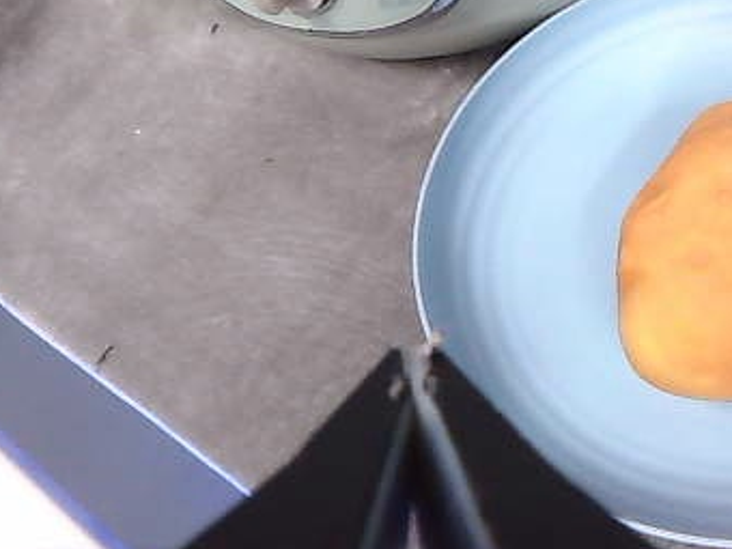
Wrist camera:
estimated 3D distance, the surface at 1,89 to the surface at 728,451 - 389 mm.
the surface at 22,169 to the surface at 537,52 dist - 256 mm.
the surface at 694,395 camera depth - 268 mm.
sensor-to-surface at 265,513 distance - 89 mm.
range delta the surface at 537,52 minus the surface at 728,451 - 64 mm.
the surface at 22,169 depth estimate - 467 mm.
3D distance between the surface at 233,18 and the surface at 694,395 - 288 mm.
